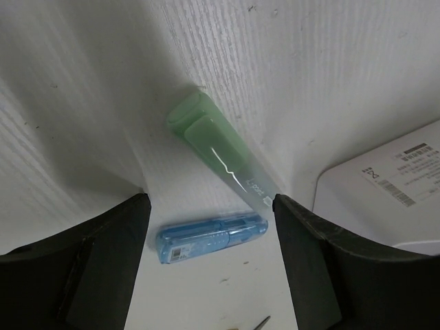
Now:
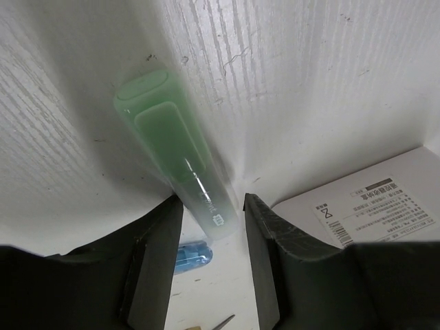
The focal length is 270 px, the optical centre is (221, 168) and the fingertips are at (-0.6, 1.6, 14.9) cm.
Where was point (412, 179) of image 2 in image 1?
out of view
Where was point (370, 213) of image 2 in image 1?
[413, 171]
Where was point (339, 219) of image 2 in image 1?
[386, 178]
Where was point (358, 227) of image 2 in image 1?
[405, 182]
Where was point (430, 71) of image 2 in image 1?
out of view
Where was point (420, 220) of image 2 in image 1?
out of view
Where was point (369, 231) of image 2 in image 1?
[417, 184]
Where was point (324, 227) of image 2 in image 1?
[374, 185]
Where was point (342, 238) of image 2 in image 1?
[393, 192]
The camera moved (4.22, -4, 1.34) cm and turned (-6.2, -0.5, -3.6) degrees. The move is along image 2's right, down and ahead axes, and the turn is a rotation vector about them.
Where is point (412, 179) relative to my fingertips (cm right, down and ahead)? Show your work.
Same point in image 1: out of view, so can't triangulate
Depth ≈ 19.2 cm
Right of the camera ≈ 13.8 cm
Down from the camera ≈ 0.8 cm
From the fingertips = (right, down, depth) - fingertips = (13.8, 0.8, 19.2) - (-0.6, 1.6, 14.9) = (14.4, -0.8, 4.3) cm
If I closed now, would that point be between the fingertips? no
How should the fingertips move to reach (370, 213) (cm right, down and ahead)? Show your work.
Same point in image 1: (413, 171)
Lens distortion: small
Without the rotation = (413, 171) rotated by (6.2, 0.5, 3.6) degrees = (417, 154)
Shift in y = 154 - 213 = -59 px
Pixels from centre = 154 - 168 = -14 px
Depth = (focal length · move down - pixels from centre · move ahead) / shift = (270 · (-4) - (-14) · 1.34) / (-59) = (-1080 - (-18.76)) / (-59) = -1061.24 / (-59) = 18.0 cm
Right of the camera = (x - centre x) · depth / focal length = (370 - 221) · 18.0 / 270 = 9.9 cm
Down from the camera = (y - centre y) · depth / focal length = (213 - 168) · 18.0 / 270 = 3.0 cm
From the fingertips = (right, down, depth) - fingertips = (9.9, 3.0, 18.0) - (-0.6, 1.6, 14.9) = (10.5, 1.4, 3.1) cm
If I closed now, would that point be between the fingertips? no
